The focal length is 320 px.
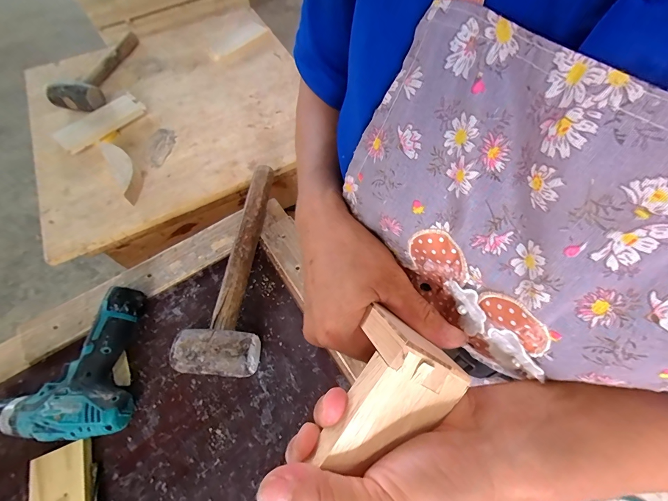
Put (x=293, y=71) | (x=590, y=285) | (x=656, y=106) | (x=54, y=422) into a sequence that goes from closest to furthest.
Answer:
(x=656, y=106), (x=590, y=285), (x=54, y=422), (x=293, y=71)

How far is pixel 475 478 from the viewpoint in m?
0.136

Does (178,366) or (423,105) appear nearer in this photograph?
(423,105)

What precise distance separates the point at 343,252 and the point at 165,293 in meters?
0.398

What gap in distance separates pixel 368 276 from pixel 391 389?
68mm

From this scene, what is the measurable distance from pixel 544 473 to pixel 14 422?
534 millimetres

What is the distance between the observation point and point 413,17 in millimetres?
168

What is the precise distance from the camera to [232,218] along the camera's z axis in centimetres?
54.5

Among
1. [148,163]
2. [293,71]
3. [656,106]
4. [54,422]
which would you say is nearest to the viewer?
[656,106]

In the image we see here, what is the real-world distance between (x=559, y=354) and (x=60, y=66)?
45.53 inches

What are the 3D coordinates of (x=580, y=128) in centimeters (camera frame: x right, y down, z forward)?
(9.4, -4.7, 12.2)

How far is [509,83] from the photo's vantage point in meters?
0.144

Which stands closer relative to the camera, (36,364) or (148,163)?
(36,364)

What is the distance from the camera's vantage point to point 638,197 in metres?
0.114

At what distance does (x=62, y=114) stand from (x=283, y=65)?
51.4 cm

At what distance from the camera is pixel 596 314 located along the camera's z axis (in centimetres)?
14.0

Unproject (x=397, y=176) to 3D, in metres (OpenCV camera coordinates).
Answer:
(0.037, -0.043, 0.187)

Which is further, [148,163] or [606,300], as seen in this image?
[148,163]

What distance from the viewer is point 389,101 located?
0.181 metres

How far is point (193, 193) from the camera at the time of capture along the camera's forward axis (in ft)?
2.054

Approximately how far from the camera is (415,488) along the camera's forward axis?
0.134 metres

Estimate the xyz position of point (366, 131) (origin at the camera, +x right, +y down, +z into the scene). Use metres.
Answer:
(0.019, -0.072, 0.192)

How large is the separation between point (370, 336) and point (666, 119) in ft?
0.475
